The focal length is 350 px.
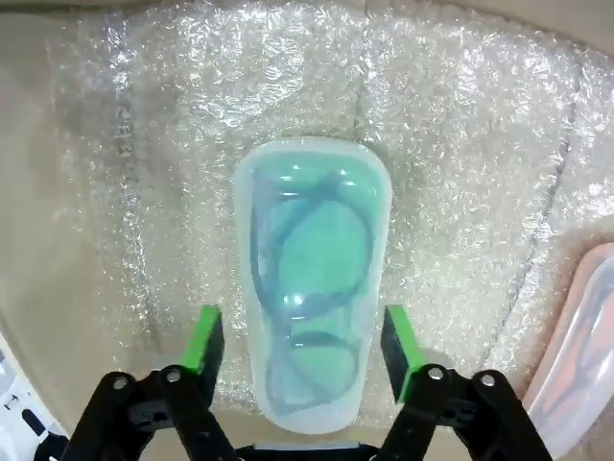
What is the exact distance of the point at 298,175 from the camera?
0.433ft

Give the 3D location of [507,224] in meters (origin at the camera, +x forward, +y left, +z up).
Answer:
(0.145, -0.095, 0.006)

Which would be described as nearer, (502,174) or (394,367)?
(394,367)

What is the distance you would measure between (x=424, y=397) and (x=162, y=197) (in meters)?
0.159

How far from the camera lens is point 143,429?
0.088 metres

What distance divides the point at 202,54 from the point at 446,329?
0.617 ft

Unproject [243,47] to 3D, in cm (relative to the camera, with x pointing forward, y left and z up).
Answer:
(13.7, 2.9, 8.4)

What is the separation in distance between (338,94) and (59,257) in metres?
0.152

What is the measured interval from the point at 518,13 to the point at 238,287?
0.192m

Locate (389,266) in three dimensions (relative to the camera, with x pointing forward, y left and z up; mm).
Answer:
(167, -40, -14)

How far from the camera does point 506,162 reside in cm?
13.4

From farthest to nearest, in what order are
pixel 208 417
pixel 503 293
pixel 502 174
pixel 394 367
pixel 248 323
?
pixel 248 323, pixel 503 293, pixel 502 174, pixel 394 367, pixel 208 417

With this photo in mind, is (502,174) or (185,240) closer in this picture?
(502,174)

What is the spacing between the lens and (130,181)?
0.564ft

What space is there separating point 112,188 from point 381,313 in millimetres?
161

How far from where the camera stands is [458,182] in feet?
0.469

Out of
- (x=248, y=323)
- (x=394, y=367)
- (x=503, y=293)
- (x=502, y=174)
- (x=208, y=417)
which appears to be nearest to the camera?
(x=208, y=417)

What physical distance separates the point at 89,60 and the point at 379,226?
15.9 cm

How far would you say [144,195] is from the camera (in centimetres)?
17.9

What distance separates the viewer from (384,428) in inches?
8.37

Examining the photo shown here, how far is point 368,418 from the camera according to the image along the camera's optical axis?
8.42 inches

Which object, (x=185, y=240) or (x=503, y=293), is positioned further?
(x=185, y=240)

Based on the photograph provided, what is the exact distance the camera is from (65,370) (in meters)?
0.145
